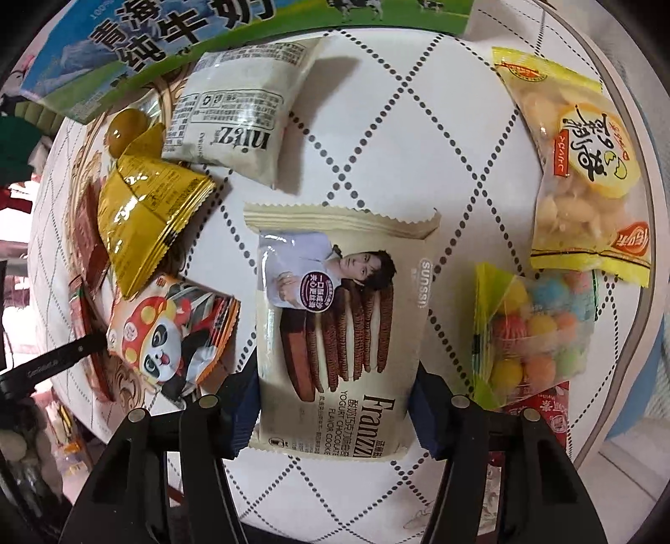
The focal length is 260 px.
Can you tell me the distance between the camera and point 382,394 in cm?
8.7

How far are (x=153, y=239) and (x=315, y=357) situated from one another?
0.305 feet

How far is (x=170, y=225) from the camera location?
0.327 feet

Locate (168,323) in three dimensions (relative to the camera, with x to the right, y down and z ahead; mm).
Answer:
(-82, 20, 109)

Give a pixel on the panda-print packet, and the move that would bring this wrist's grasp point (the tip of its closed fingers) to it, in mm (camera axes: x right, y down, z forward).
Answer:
(172,335), offset (-81, -11, -20)

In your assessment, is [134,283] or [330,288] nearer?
[330,288]

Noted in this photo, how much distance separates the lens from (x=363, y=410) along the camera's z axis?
3.47 inches

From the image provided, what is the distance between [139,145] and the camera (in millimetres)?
106

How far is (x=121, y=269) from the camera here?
0.10 metres

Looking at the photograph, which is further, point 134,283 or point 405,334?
point 134,283

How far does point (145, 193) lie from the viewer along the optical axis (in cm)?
10.0

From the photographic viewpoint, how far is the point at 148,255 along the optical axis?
10.1 centimetres

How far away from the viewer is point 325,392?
87mm

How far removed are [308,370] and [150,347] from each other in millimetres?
92

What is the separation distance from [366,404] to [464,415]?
3.7cm

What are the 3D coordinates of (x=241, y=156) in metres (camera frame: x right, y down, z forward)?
(-0.037, -0.051, 0.090)
